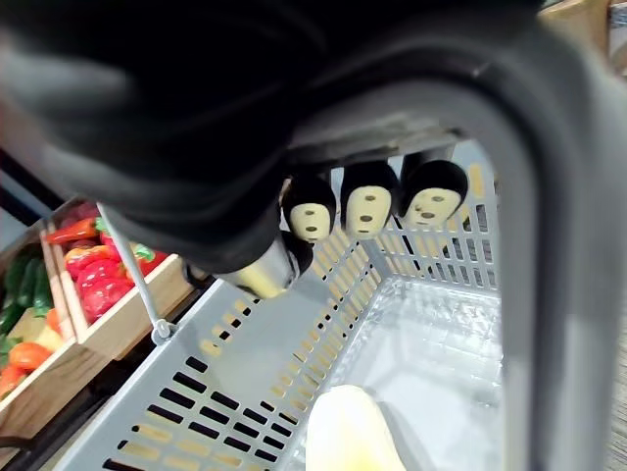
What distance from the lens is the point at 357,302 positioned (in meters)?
0.333

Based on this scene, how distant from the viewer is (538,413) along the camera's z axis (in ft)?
0.176

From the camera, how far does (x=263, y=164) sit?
6.1cm

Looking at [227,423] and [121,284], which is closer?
[227,423]

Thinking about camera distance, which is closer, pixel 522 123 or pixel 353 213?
pixel 522 123

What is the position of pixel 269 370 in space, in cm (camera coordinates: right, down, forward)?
(-3.1, 10.7, 25.8)

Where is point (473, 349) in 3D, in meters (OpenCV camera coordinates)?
(0.152, 0.093, 0.268)

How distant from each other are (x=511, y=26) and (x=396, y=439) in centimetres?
29.2

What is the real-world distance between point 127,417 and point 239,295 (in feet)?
0.334

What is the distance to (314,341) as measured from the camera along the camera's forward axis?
0.962 ft

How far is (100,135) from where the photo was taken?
0.149ft

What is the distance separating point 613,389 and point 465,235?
227 mm

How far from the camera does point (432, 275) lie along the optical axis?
0.317m

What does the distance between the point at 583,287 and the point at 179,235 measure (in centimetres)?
7.4

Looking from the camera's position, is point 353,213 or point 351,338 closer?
point 353,213

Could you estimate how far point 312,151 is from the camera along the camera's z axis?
0.069m

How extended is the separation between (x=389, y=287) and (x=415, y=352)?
82mm

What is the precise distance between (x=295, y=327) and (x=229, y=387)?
75 mm

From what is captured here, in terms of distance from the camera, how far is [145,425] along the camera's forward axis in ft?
0.630

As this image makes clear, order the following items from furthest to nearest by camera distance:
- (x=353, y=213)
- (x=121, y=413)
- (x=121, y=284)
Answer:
(x=121, y=284), (x=121, y=413), (x=353, y=213)

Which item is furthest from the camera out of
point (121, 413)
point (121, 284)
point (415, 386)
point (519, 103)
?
point (121, 284)

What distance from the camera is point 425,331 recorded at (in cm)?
30.1

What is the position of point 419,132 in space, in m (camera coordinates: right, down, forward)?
(0.023, -0.023, 0.060)
